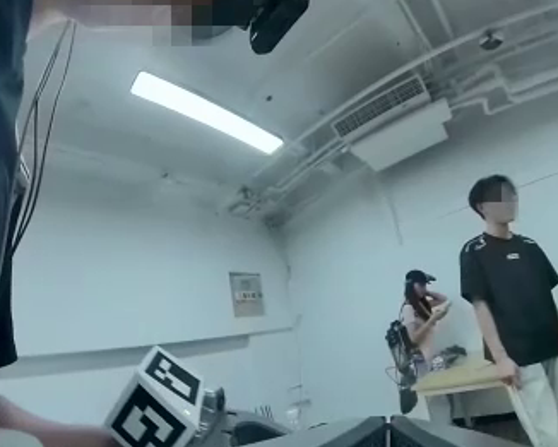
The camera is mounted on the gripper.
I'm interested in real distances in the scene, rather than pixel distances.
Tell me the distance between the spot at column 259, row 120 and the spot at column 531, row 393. Approx. 3.13 m.
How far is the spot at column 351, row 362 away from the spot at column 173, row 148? Approx. 3.09 m.
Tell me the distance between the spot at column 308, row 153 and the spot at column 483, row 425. Approx. 3.37 m.
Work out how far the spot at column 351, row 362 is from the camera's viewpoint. Approx. 2.68 m.
